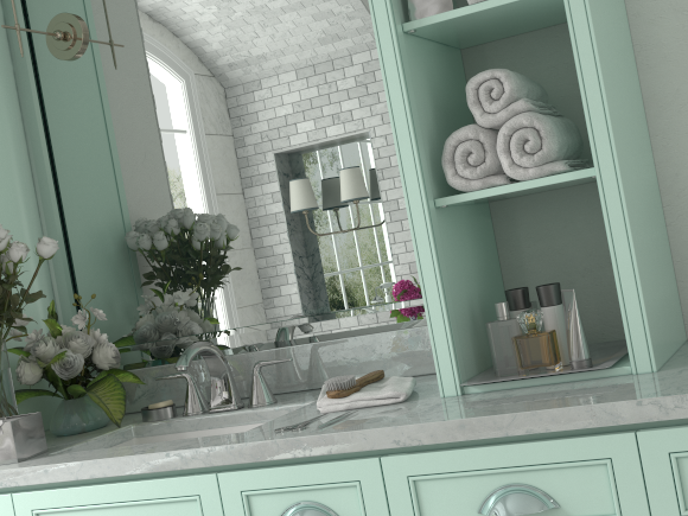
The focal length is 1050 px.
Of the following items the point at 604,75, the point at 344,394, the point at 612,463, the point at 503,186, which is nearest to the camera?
the point at 612,463

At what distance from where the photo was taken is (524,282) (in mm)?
2755

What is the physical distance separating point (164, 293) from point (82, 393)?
0.39m

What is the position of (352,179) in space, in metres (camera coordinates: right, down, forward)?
(0.03, -0.22, 2.95)

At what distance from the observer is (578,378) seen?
2.27 metres

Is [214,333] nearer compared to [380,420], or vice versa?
[380,420]

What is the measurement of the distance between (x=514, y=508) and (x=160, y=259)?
160 cm

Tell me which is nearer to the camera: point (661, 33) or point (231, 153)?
point (661, 33)

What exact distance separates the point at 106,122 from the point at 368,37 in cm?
93

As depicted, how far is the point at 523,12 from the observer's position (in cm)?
244

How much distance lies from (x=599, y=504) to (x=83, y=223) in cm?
200

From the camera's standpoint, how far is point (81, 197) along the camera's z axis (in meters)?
3.38

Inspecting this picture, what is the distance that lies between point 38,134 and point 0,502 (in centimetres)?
126

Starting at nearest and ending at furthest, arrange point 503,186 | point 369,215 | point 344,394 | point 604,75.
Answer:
point 604,75 < point 503,186 < point 344,394 < point 369,215

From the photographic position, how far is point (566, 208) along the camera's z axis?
269cm

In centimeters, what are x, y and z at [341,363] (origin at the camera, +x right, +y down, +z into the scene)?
(-1, 30, 300)

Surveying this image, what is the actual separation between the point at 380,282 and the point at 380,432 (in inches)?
32.5

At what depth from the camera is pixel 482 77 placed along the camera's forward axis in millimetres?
2366

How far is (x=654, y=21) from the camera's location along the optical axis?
2.55 m

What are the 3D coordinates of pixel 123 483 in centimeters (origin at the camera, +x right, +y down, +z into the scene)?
(-51, 52, 248)

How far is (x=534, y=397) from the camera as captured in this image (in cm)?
216

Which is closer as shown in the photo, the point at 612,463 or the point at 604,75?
the point at 612,463

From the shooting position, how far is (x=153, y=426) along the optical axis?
303cm
